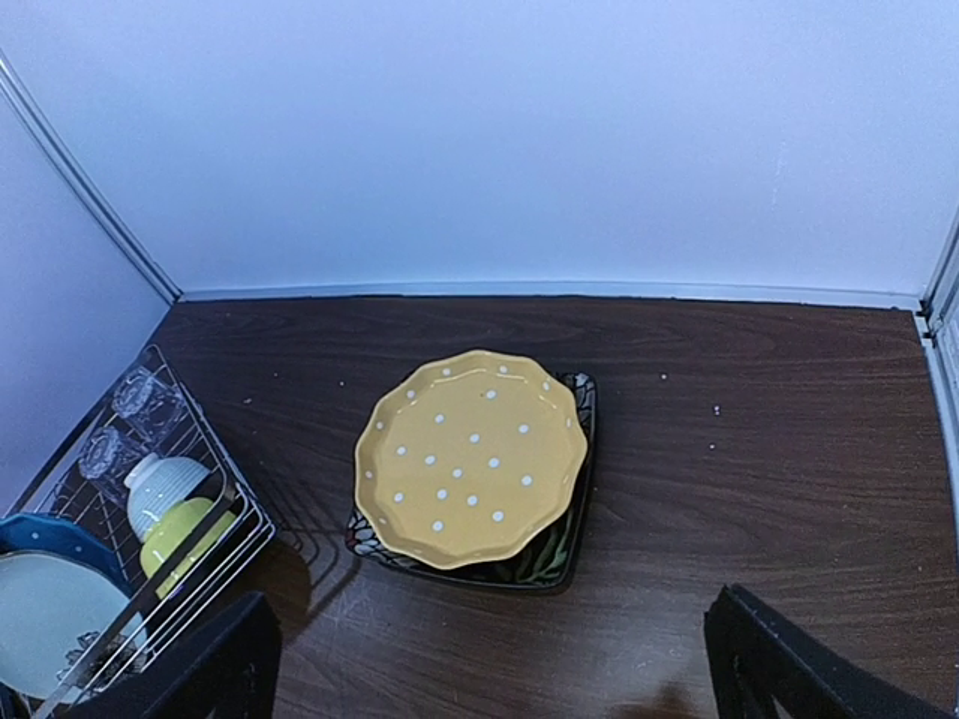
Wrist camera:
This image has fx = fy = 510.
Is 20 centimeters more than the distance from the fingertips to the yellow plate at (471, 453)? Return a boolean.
False
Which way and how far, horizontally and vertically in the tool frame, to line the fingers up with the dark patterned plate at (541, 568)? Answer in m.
Move 0.037 meters to the right and 0.188 meters down.
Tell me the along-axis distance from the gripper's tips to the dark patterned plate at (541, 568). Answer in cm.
18.9 centimeters or so.
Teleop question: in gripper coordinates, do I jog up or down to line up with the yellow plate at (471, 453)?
In the gripper frame, the vertical direction toward the yellow plate at (471, 453) is down.
